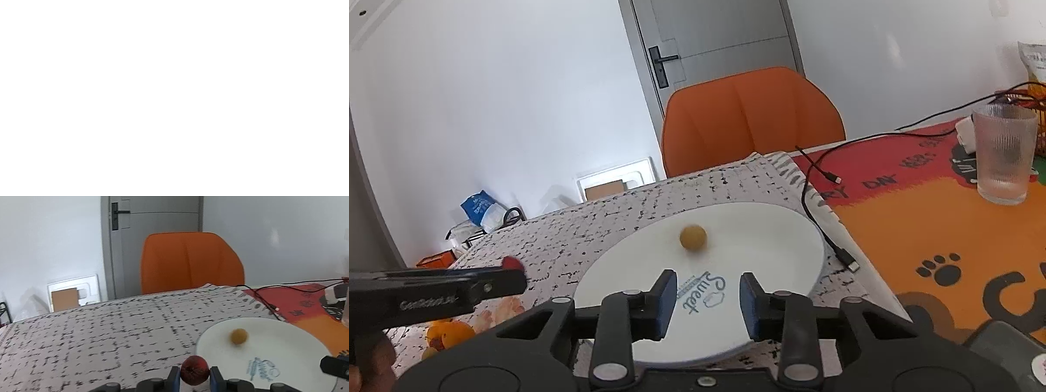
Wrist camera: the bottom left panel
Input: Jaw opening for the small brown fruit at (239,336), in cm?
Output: 3.2cm.
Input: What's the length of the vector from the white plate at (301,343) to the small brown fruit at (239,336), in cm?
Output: 10.9cm.
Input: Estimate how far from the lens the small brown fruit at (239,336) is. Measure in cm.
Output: 32.2cm.
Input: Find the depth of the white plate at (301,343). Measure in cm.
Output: 30.6cm.
